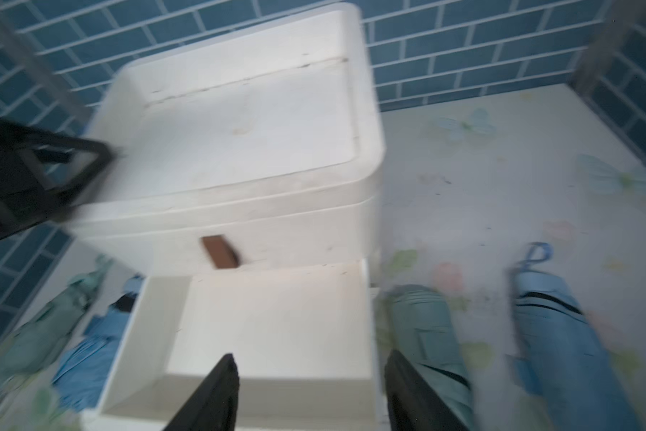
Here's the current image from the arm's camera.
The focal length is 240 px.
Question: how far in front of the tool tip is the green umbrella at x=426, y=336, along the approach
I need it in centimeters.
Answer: 13.7 cm.

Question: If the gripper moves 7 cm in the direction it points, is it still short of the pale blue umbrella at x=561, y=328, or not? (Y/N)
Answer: Y.

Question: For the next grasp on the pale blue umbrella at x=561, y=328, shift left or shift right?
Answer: Right.

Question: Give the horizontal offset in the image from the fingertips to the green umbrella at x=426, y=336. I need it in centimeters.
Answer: Right: 14.1 cm.

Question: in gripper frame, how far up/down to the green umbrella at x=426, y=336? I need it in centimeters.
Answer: Down: 14.8 cm.

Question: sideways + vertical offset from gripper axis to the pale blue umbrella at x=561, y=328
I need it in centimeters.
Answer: Right: 27.3 cm; down: 12.0 cm.

